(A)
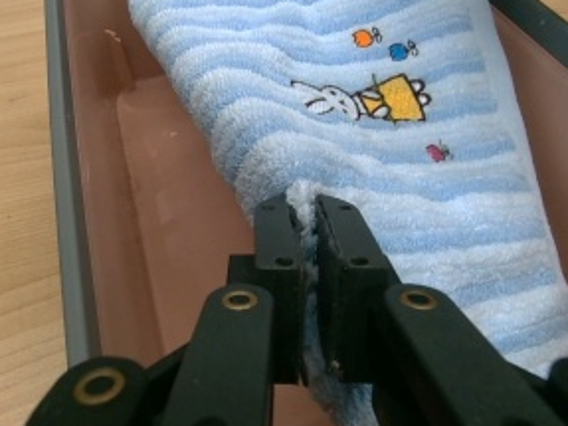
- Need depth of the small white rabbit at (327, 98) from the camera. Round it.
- 7 inches
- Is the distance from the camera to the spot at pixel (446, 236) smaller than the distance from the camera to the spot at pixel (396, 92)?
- Yep
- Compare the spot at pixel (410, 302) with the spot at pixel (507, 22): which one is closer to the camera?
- The spot at pixel (410, 302)
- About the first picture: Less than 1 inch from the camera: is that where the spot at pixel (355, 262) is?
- Nope
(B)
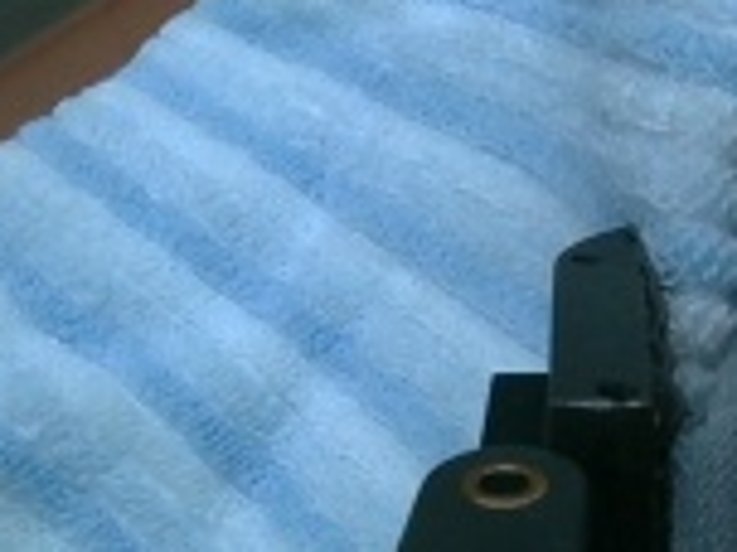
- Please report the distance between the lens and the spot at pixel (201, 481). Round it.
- 5 inches
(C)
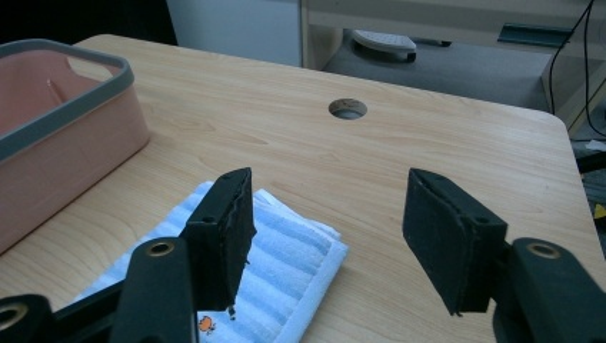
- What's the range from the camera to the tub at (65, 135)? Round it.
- 10 inches
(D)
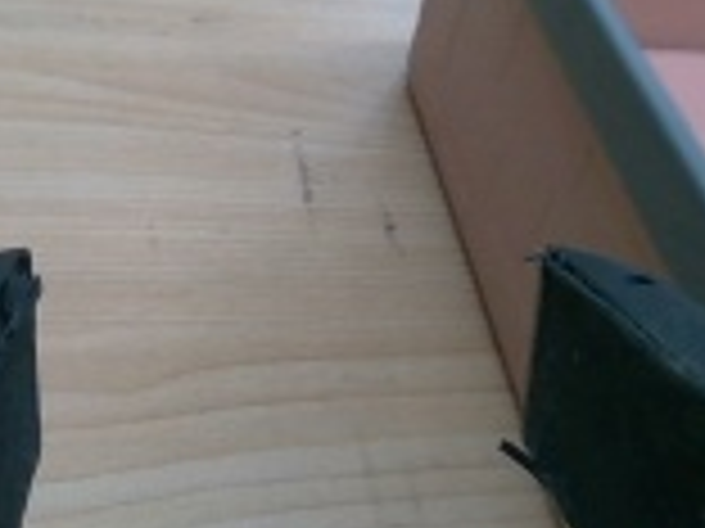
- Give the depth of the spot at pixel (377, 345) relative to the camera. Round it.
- 9 inches
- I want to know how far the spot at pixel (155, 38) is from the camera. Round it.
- 12 inches
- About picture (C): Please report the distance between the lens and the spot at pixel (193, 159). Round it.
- 13 inches
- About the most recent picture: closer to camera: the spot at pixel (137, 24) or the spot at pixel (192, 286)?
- The spot at pixel (192, 286)
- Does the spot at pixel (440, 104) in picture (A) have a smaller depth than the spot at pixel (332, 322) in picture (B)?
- Nope
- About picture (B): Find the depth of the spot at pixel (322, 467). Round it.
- 5 inches
